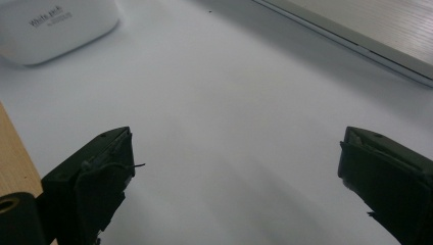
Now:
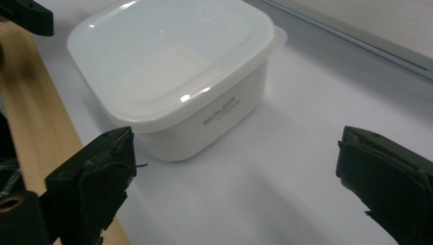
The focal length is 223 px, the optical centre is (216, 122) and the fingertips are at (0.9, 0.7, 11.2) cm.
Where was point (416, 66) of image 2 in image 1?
[348, 42]
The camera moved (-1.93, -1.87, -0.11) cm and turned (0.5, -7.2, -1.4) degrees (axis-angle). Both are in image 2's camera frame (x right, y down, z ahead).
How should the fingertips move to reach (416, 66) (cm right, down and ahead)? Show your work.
Same point in image 1: (348, 42)
Lens distortion: small
Without the rotation = (348, 42) rotated by (-0.5, 7.2, 1.4) degrees = (391, 41)
Disparity in x = 391 - 416 = -25 px
Pixels from centre = 391 - 216 = 175 px
Depth = (focal length * move right - pixels from centre * move ahead) / disparity = (223 * (-1.93) - 175 * (-0.11)) / (-25) = (-430.39 - (-19.25)) / (-25) = -411.14 / (-25) = 16.4 cm
Right of the camera: about 14.9 cm
Down from the camera: about -4.1 cm
From the fingertips = (right, down, depth) - fingertips = (14.9, -4.1, 16.4) - (0.9, 0.7, 11.2) = (14.0, -4.8, 5.2) cm
Would closing now pinch that exact spot? no
